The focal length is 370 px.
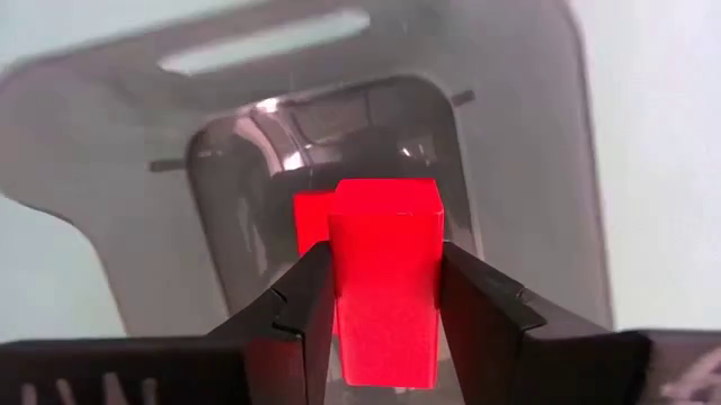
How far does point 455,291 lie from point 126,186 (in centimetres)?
15.5

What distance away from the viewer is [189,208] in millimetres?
169

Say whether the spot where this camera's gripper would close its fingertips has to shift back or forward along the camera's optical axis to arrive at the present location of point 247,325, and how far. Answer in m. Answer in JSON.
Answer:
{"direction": "back", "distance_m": 0.048}

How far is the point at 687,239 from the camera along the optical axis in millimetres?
166

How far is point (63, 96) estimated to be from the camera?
0.162m

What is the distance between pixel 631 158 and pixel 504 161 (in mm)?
56

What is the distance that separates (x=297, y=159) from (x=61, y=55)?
11.3 centimetres

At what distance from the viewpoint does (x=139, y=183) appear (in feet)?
0.550

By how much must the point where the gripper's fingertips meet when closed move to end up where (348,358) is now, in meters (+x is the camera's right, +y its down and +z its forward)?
(-0.013, 0.028, 0.000)

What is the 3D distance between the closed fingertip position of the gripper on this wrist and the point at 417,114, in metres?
0.078

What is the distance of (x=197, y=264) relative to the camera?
0.567 feet

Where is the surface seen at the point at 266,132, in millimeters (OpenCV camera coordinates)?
(-41, -31, 163)

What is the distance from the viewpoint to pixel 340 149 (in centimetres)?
16.3

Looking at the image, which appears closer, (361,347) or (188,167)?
(361,347)

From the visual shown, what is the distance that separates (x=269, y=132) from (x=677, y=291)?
202 mm

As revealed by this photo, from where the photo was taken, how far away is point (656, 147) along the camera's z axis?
0.160 meters

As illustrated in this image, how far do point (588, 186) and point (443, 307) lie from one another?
0.364 ft

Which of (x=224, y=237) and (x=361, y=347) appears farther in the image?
(x=224, y=237)

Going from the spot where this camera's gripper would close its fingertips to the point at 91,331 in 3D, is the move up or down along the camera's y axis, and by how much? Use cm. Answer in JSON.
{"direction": "down", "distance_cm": 4.5}

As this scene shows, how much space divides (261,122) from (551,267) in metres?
0.148

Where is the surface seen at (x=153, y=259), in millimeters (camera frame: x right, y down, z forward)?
(-97, 27, 173)

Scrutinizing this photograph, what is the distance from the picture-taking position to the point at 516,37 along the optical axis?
6.10 inches

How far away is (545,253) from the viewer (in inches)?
6.63

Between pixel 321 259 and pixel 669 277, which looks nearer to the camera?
pixel 321 259

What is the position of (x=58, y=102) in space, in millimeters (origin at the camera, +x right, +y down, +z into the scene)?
(-134, -45, 163)
